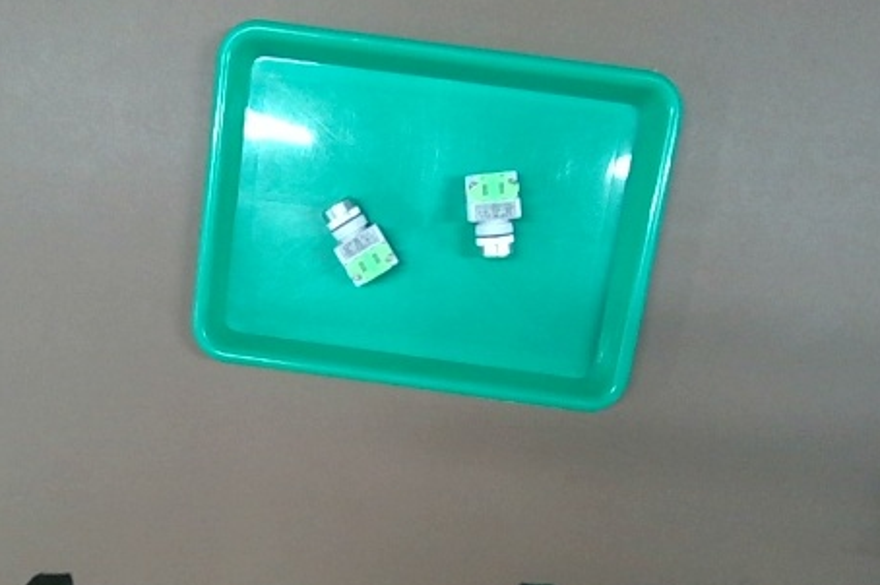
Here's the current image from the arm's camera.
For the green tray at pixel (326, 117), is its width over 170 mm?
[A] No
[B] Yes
[B] Yes
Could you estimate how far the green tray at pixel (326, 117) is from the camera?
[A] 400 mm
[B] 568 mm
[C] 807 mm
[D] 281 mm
[B] 568 mm
